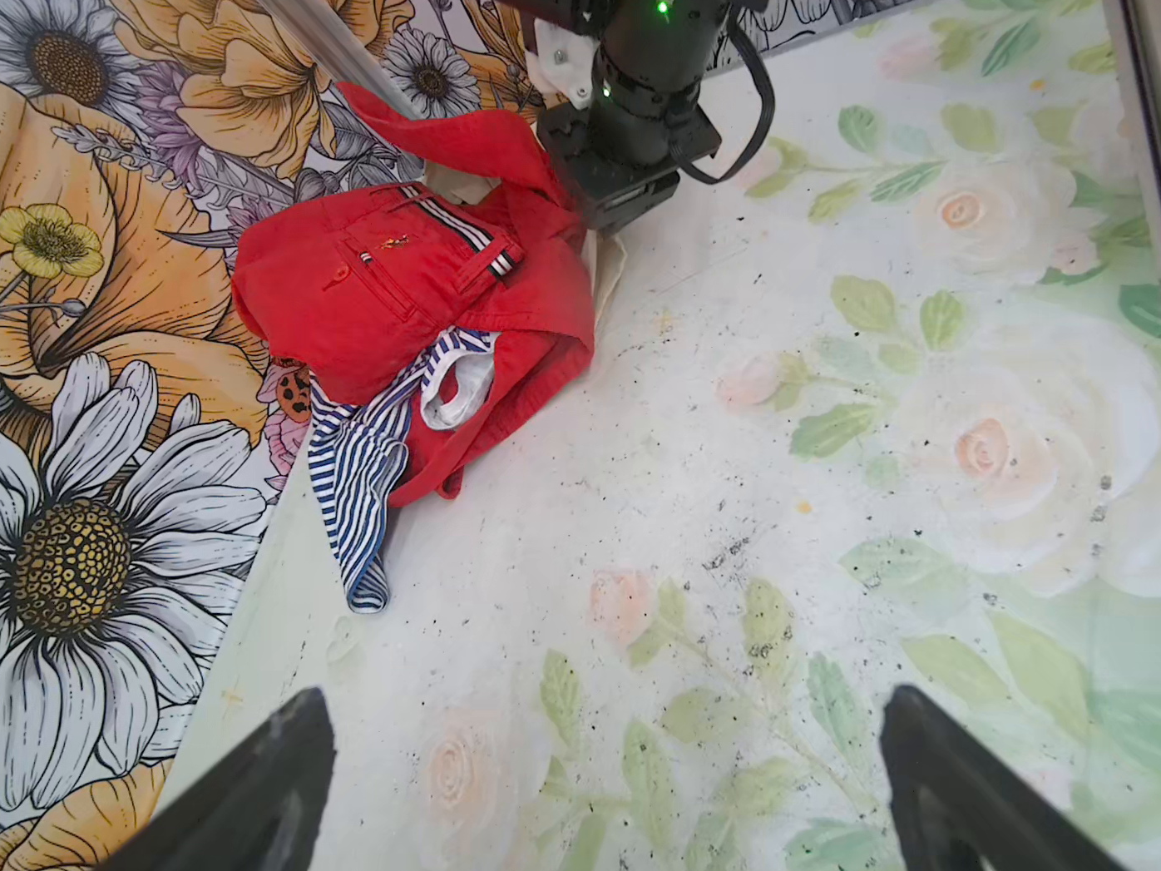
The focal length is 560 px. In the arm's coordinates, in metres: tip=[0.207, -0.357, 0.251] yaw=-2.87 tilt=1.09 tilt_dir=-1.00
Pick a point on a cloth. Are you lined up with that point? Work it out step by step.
Cloth: pixel (355, 445)
Where the gripper would land if it went straight down: (847, 753)
Error right in the image ≈ -0.312 m
Error up in the image ≈ 0.202 m
Image right, in the arm's axes = (cos(yaw), sin(yaw)) = (cos(-2.87), sin(-2.87)) = (-0.963, -0.268)
Image up, in the arm's axes = (-sin(yaw), cos(yaw)) = (0.268, -0.963)
Move = error right · image right + error up · image up = -0.312 · (-0.963, -0.268) + 0.202 · (0.268, -0.963) = (0.355, -0.111) m
Goal = tip + move = (0.207, -0.357) + (0.355, -0.111) = (0.562, -0.468) m
Distance to move = √(0.355² + (-0.111)²) = 0.372 m
Lined up (within 0.02 m)? 0.372 ≥ 0.02, so no
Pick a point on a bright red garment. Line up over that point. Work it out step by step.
Bright red garment: pixel (360, 274)
Where the gripper would land if it went straight down: (847, 753)
Error right in the image ≈ -0.271 m
Error up in the image ≈ 0.305 m
Image right, in the arm's axes = (cos(yaw), sin(yaw)) = (cos(-2.87), sin(-2.87)) = (-0.963, -0.268)
Image up, in the arm's axes = (-sin(yaw), cos(yaw)) = (0.268, -0.963)
Move = error right · image right + error up · image up = -0.271 · (-0.963, -0.268) + 0.305 · (0.268, -0.963) = (0.343, -0.221) m
Goal = tip + move = (0.207, -0.357) + (0.343, -0.221) = (0.550, -0.578) m
Distance to move = √(0.343² + (-0.221)²) = 0.408 m
Lined up before the move (within 0.02 m)? 0.408 ≥ 0.02, so no
